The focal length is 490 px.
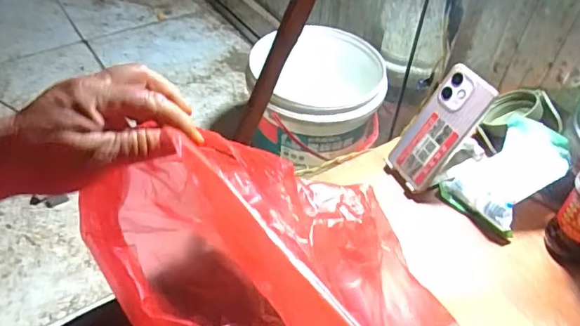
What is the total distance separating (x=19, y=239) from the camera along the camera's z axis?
0.901 metres

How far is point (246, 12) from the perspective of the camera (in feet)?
4.118

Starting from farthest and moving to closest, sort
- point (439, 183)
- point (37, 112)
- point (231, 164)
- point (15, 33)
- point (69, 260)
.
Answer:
1. point (15, 33)
2. point (69, 260)
3. point (439, 183)
4. point (231, 164)
5. point (37, 112)

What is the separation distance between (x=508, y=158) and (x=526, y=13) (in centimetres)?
20.5

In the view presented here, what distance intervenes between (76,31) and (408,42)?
835 mm

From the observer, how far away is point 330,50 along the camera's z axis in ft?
3.013

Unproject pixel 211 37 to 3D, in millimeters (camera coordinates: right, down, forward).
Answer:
(-211, -338, 1328)

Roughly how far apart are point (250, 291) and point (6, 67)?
1047 millimetres

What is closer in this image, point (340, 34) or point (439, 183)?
point (439, 183)

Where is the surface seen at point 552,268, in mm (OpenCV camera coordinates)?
(317, 126, 592)

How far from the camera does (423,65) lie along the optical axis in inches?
34.15

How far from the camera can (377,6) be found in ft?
3.045

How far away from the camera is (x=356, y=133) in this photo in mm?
895

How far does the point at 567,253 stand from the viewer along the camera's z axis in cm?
59.1

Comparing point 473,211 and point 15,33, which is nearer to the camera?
point 473,211

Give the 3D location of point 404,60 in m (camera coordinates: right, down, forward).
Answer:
(0.205, -0.184, 0.879)

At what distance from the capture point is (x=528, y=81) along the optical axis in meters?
0.712

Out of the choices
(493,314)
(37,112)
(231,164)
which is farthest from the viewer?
(493,314)

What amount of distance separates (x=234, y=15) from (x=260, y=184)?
1.043 m

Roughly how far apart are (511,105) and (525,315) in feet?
1.044

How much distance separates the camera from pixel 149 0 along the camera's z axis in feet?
4.506

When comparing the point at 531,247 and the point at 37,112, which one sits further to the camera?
the point at 531,247

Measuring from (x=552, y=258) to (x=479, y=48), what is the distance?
0.335 meters
